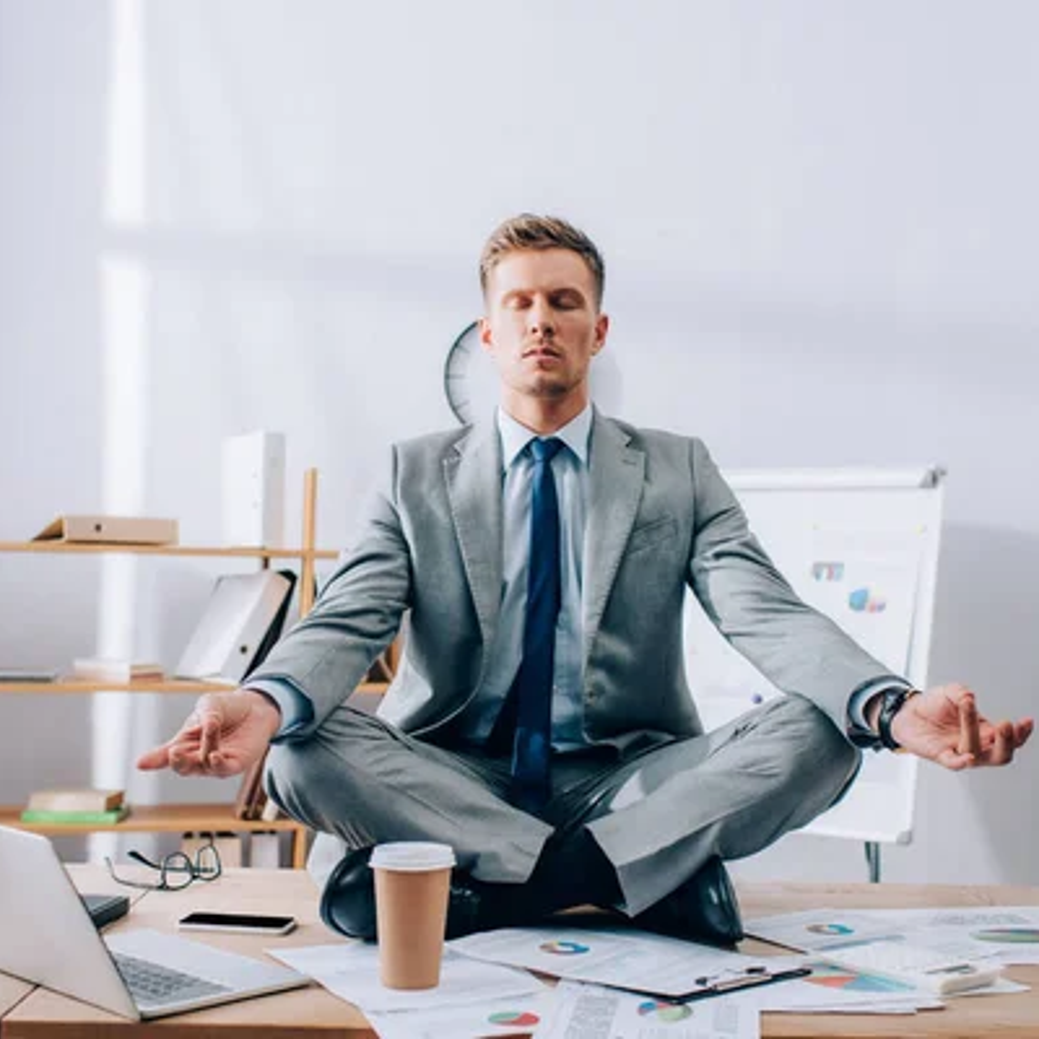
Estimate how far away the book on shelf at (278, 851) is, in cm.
293.2
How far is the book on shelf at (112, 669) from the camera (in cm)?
288.7
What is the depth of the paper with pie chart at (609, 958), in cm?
145.3
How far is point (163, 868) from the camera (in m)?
1.905
